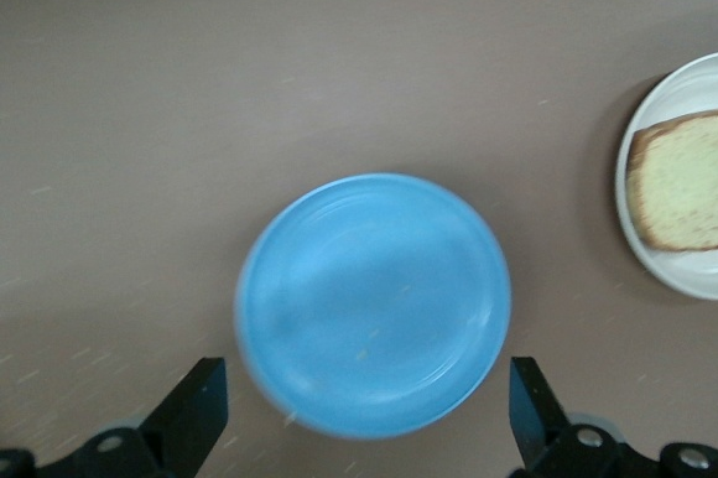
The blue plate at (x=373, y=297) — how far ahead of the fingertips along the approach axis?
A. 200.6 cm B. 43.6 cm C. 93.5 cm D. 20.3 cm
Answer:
D.
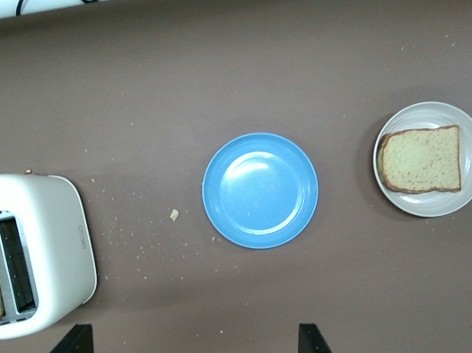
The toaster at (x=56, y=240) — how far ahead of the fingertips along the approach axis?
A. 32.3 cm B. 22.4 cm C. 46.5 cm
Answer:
A.
